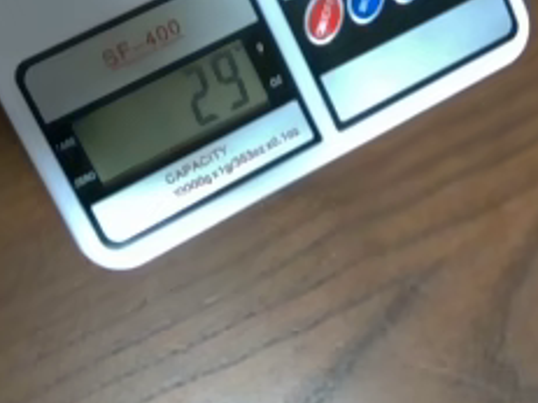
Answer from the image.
If the display were slid straight up to the top edge of the photo, would it still be in the right half? -> no
Would the display be left of centre in a horizontally flipped copy of this image? -> no
